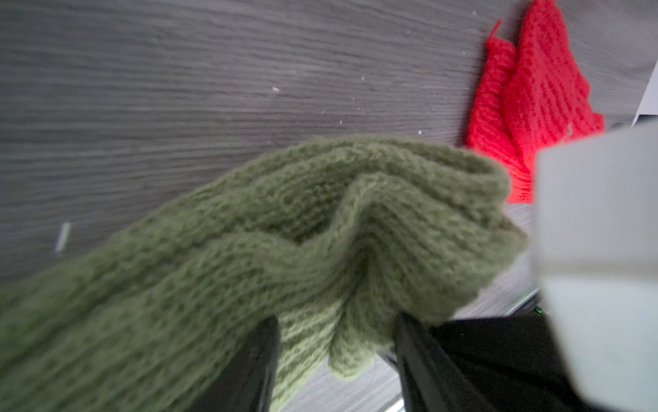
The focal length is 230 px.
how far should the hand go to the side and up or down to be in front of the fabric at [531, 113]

right by 5.4 inches / up by 2.6 inches

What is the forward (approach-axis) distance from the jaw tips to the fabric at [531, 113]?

4.0 inches

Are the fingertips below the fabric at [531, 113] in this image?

yes

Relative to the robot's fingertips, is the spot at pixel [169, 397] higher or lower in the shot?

lower

